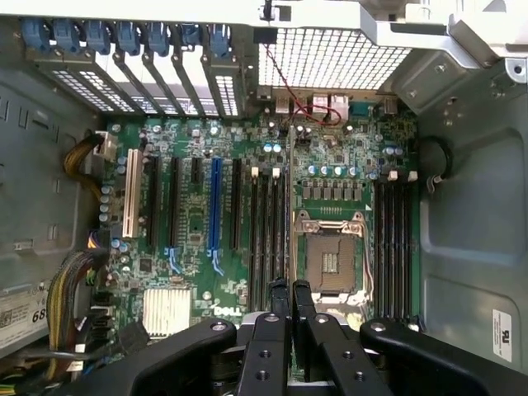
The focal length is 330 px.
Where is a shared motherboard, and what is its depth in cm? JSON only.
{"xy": [217, 209], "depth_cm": 31.7}
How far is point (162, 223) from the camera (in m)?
0.32
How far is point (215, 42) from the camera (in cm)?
21.3
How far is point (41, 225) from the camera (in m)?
0.25
